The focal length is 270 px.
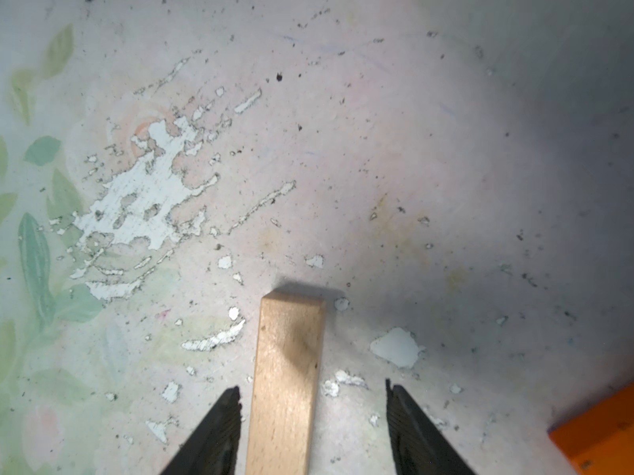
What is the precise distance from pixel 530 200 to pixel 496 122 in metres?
0.035

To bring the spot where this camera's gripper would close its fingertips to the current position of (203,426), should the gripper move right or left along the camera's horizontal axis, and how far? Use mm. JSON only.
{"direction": "left", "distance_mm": 29}

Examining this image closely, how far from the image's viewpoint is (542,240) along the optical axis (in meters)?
0.119

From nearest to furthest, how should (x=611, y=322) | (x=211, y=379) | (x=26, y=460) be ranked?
(x=611, y=322), (x=211, y=379), (x=26, y=460)

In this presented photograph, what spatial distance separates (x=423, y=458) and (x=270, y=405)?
8.0 centimetres

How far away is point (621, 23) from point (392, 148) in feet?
0.315

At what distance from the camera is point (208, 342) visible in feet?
0.471

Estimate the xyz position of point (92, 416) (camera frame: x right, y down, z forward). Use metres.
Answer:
(-0.140, 0.103, 0.156)

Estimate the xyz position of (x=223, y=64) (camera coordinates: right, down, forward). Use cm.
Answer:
(-4.9, -8.5, 14.1)

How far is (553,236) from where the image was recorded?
0.118 meters

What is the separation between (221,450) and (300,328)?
0.182ft

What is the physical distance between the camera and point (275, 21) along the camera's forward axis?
0.137 meters

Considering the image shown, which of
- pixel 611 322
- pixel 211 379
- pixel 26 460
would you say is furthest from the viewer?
pixel 26 460

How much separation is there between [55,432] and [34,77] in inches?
8.21

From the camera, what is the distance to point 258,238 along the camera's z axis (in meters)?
0.139

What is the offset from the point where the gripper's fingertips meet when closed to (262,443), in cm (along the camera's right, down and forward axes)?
(-2.3, 3.9, 3.1)

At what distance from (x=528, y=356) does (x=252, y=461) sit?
13.5 cm

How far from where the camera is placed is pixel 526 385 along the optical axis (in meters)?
0.120

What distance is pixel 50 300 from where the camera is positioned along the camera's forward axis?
6.31 inches

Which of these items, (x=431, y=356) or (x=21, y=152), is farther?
(x=21, y=152)

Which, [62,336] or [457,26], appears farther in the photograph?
[62,336]

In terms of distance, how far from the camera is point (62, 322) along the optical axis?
0.522ft

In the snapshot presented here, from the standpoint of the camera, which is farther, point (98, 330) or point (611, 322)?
point (98, 330)

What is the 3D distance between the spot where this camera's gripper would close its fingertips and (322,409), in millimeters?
50

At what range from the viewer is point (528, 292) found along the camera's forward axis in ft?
0.392

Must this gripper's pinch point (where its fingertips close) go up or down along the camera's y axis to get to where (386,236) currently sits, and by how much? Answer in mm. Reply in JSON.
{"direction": "up", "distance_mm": 54}

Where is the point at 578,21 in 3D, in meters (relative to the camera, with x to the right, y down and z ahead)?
(0.107, -0.083, 0.116)
